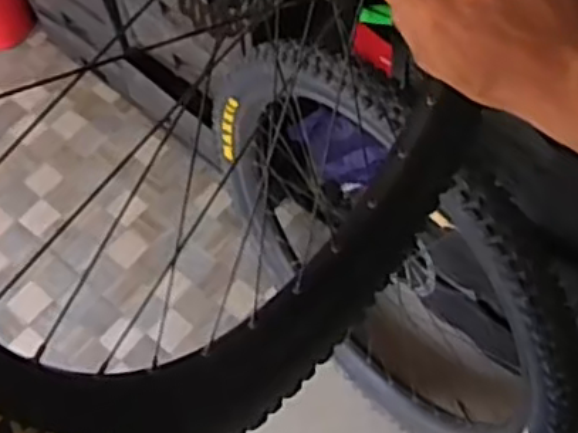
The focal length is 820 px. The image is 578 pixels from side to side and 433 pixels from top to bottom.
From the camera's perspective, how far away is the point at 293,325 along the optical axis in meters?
0.676

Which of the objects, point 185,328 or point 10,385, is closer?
point 10,385

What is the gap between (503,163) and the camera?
37.27 inches

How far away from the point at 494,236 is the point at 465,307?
18.56 inches

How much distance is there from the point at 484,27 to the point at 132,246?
135.8cm

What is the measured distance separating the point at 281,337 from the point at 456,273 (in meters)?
0.721

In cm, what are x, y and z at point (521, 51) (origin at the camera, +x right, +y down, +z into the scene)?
(12.3, -8.7, 42.6)

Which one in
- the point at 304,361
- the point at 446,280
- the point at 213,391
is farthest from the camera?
the point at 446,280

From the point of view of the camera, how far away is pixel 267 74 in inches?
52.73

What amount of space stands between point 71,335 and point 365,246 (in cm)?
104.5

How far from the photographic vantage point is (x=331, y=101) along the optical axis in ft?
3.369

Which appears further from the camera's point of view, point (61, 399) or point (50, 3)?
point (50, 3)

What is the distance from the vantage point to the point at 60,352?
160.0 cm

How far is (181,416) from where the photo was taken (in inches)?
22.42

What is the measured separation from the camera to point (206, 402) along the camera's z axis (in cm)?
59.1

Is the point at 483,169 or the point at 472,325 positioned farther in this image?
the point at 472,325

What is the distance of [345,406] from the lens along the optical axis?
1.494 m

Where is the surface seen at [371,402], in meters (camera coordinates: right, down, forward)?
(0.148, 0.329, 1.486)

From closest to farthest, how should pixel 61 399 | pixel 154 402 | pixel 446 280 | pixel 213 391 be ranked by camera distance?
pixel 61 399 → pixel 154 402 → pixel 213 391 → pixel 446 280

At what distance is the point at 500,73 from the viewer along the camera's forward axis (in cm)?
43.8

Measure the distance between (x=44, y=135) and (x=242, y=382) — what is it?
1373mm

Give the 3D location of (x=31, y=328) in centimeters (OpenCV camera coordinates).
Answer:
(-50.3, 21.8, 165.9)

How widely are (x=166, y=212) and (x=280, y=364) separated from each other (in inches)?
43.14
